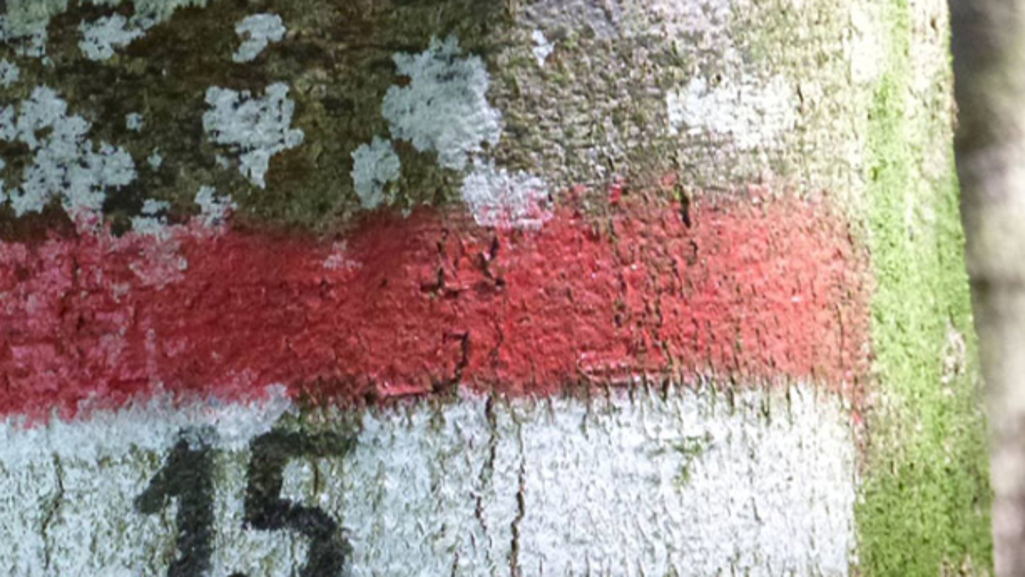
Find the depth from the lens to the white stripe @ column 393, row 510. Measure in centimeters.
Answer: approx. 40.2 centimeters
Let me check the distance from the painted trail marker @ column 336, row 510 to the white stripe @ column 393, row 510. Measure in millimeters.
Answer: approx. 9 millimeters
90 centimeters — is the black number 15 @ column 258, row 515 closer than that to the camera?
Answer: yes
